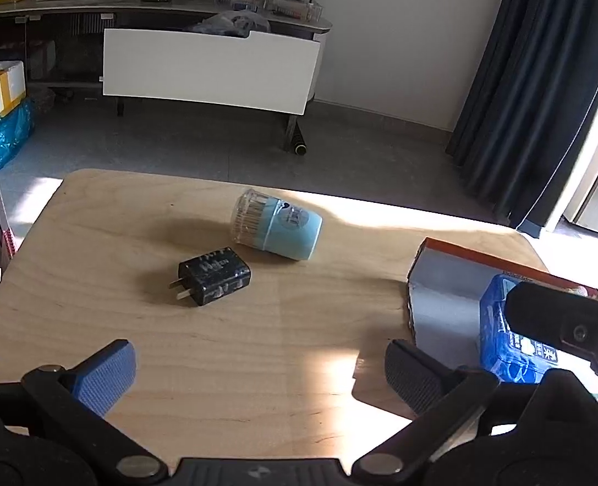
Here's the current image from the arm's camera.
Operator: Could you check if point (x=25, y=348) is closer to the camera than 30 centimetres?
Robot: Yes
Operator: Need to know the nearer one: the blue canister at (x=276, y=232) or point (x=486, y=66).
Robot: The blue canister at (x=276, y=232)
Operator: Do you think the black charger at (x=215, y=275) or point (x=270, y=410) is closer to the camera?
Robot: Point (x=270, y=410)
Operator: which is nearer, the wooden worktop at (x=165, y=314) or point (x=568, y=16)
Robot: The wooden worktop at (x=165, y=314)
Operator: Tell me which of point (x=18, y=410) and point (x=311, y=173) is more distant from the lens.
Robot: Point (x=311, y=173)
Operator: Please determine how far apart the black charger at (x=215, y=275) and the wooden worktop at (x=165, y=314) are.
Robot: Roughly 4.5 centimetres
